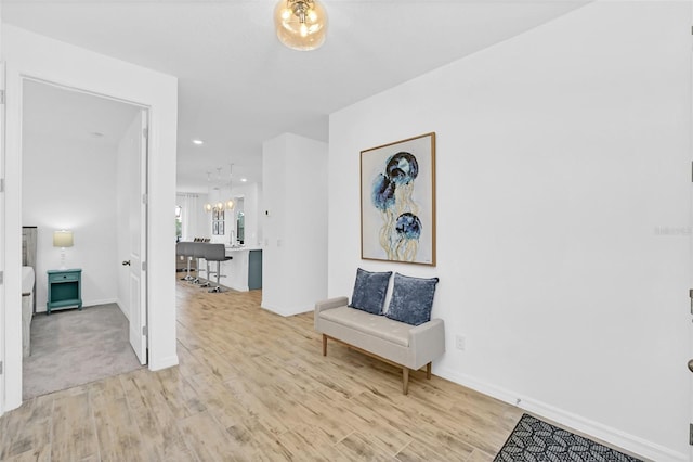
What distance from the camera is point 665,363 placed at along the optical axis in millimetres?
1734

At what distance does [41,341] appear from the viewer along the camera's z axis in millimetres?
3484

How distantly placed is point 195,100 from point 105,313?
3589 mm

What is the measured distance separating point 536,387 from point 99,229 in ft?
21.5

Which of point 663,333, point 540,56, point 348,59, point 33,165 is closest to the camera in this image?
point 663,333

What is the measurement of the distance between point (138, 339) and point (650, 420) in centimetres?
406

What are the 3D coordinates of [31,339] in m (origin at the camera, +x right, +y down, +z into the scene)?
(-3.65, 1.26, 3.53)

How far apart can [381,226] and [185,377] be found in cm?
231

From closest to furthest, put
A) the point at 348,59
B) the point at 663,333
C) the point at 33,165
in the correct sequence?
the point at 663,333 → the point at 348,59 → the point at 33,165

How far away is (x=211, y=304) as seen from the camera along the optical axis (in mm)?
5293

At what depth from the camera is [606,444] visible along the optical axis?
73.6 inches

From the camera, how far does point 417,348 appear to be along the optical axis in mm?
2357

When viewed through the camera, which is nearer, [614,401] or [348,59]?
[614,401]

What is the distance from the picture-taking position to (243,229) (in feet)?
34.8

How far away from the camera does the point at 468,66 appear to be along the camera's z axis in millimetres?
2609

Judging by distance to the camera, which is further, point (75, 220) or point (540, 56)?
point (75, 220)

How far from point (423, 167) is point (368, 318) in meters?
1.52

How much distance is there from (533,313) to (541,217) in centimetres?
70

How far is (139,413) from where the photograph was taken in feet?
7.10

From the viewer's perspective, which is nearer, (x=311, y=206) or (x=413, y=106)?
(x=413, y=106)

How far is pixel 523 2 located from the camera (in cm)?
201

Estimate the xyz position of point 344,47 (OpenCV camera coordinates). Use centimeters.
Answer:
(-1, -150, 248)

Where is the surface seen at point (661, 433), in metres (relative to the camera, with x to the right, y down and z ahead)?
(1.80, 1.16, 1.74)
